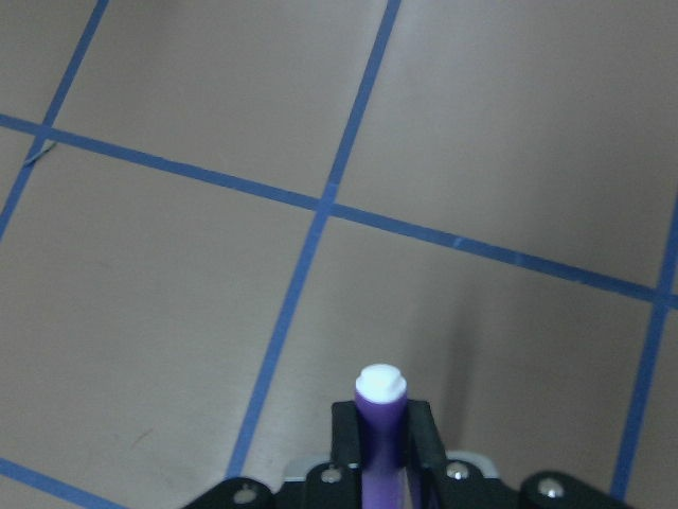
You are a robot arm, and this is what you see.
Along the camera's viewing axis, point [447, 185] is 37 centimeters out.
From where the picture was taken, point [295, 147] is about 38 centimeters away.
Point [30, 388] and point [550, 259] are 39 centimeters apart.
A string stretched from point [295, 147] to point [189, 36] would measure 13 centimeters.
Going straight from point [624, 361] to point [76, 245] covers 41 centimeters.
From where the picture was taken, point [76, 245] is about 38 centimeters away.
Looking through the camera, point [30, 388] is about 37 centimeters away.
From where the picture was taken, point [550, 259] is about 35 centimeters away.
